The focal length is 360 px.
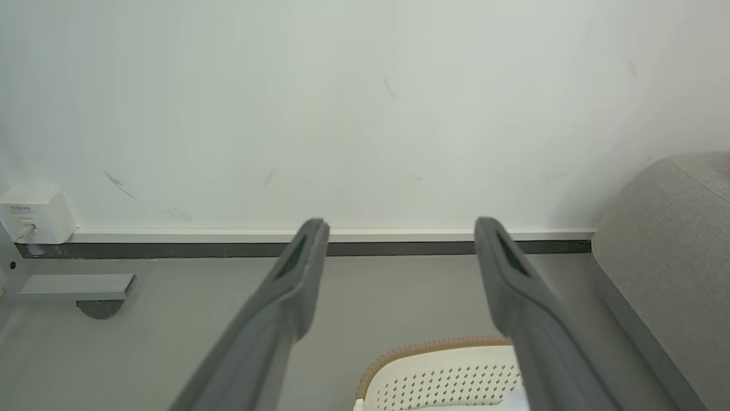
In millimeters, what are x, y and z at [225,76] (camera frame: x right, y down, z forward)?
(-217, -201, 577)

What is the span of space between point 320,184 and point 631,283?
57.1cm

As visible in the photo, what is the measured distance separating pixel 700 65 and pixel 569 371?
0.824 meters

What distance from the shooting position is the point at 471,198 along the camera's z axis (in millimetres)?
734

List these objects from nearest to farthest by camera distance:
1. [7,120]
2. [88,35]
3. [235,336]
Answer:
[235,336]
[88,35]
[7,120]

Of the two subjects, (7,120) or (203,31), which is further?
(7,120)

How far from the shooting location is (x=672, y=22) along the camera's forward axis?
54.5 centimetres

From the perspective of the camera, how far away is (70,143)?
62.6cm

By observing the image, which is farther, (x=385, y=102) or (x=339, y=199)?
(x=339, y=199)

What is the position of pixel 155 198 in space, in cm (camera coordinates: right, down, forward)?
(-38.8, -1.4, 69.7)

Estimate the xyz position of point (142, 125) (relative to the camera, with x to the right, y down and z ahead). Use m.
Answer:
(-0.365, -0.133, 0.616)

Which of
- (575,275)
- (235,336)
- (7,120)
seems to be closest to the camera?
(235,336)

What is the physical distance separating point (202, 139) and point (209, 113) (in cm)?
5.1

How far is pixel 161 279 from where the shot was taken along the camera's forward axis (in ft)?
2.391

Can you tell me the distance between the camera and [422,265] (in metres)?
0.785

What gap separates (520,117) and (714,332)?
0.424 metres

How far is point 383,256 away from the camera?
0.803m

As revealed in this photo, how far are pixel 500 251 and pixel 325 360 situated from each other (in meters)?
0.574

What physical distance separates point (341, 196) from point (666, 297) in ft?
1.845

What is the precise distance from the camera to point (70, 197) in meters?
0.687

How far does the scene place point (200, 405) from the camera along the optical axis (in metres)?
0.058

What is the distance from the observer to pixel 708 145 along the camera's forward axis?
0.683 metres

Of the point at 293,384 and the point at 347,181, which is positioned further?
the point at 347,181
